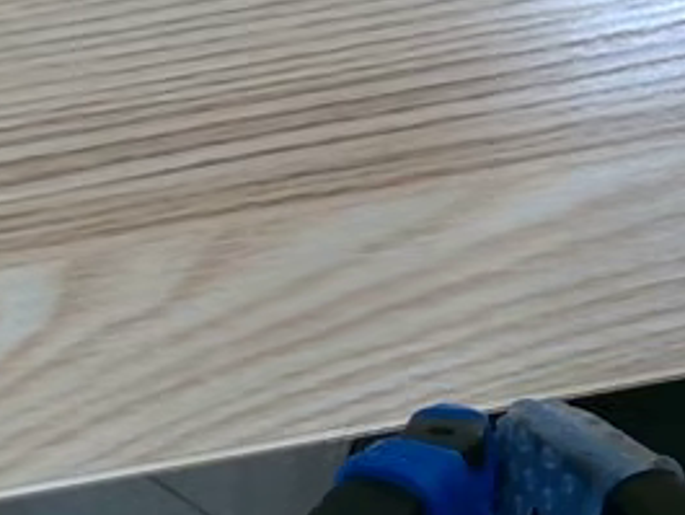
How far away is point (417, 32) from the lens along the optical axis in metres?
0.165

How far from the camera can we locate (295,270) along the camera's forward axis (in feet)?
0.523

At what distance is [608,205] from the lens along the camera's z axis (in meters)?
0.158

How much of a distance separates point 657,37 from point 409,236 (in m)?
0.050

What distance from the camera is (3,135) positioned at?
16.6 centimetres

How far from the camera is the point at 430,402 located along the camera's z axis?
0.154 m

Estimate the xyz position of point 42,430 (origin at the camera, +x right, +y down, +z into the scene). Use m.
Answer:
(-0.046, 0.027, 0.157)

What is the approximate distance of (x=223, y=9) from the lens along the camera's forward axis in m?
0.168

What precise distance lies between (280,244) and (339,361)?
0.067 ft

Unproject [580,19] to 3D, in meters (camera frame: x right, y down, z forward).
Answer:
(0.038, -0.037, 0.164)

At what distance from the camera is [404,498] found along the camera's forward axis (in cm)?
9.7

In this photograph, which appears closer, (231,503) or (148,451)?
(148,451)

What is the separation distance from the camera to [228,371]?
157 mm

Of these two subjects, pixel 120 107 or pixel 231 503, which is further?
pixel 231 503

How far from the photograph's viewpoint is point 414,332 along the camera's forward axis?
0.156 meters

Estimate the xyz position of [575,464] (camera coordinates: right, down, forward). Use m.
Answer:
(0.024, 0.021, 0.102)

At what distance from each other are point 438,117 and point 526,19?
0.021 m

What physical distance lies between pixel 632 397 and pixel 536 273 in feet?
0.796

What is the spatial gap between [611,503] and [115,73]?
0.108 meters

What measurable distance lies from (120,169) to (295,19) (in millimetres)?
36
